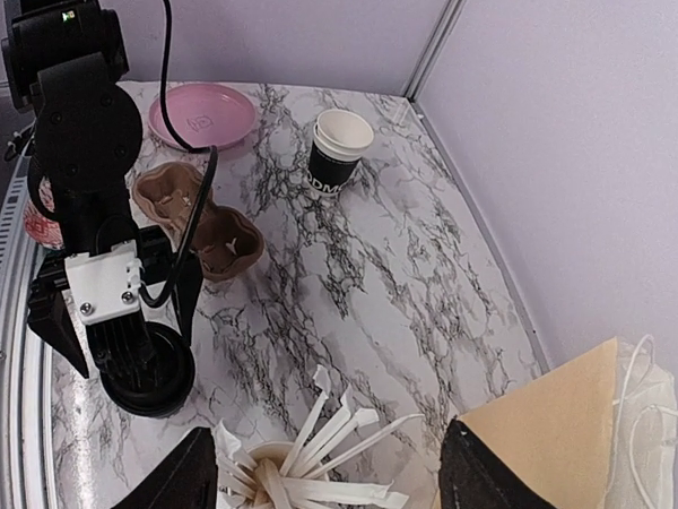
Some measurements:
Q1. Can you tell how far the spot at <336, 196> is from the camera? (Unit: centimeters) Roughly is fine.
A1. 65 centimeters

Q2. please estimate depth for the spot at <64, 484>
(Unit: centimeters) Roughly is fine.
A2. 30 centimeters

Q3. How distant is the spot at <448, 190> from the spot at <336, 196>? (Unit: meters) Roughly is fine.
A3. 0.24 meters

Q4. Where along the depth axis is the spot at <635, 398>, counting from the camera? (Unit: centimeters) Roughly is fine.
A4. 25 centimeters

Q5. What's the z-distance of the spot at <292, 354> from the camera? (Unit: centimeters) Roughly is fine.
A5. 47 centimeters

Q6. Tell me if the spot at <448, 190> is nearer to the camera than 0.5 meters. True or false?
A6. false

